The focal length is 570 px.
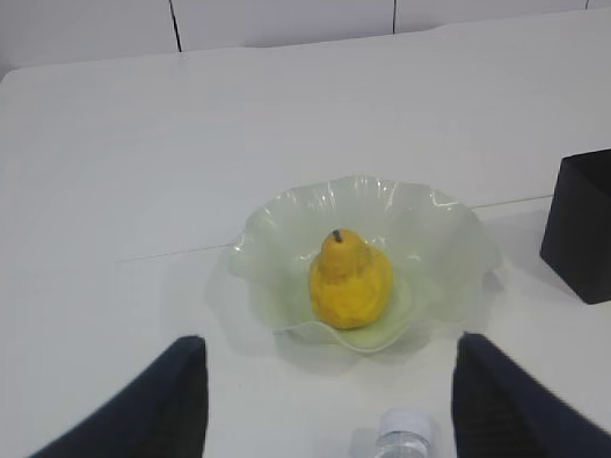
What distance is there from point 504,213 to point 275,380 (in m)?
0.306

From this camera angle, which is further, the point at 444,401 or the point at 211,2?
the point at 211,2

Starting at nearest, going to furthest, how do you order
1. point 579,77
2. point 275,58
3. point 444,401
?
point 444,401, point 579,77, point 275,58

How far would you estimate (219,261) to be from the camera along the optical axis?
0.551 m

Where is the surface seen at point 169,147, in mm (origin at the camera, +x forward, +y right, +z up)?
(746, -176, 105)

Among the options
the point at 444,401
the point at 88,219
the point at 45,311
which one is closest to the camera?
the point at 444,401

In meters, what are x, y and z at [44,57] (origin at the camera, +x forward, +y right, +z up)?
(1.016, -0.456, 0.300)

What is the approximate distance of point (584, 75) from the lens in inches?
33.86

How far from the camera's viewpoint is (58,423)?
0.413 meters

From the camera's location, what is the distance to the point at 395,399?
410 mm

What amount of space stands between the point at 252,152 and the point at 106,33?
465 millimetres

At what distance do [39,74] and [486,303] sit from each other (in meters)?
0.848

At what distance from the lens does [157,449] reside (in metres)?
0.089

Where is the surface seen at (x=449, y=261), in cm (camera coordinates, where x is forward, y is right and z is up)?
(49.2, 12.5, -2.8)

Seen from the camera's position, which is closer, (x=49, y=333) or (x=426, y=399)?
(x=426, y=399)

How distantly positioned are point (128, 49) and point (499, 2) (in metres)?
0.701

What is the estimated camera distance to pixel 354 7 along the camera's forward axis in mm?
1052

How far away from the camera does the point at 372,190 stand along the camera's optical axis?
54.9 centimetres

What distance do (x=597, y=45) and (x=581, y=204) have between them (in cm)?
64.4

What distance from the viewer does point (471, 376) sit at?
0.346 feet

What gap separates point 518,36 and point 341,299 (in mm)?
792

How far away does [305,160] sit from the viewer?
27.63 inches

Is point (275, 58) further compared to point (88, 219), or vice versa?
point (275, 58)
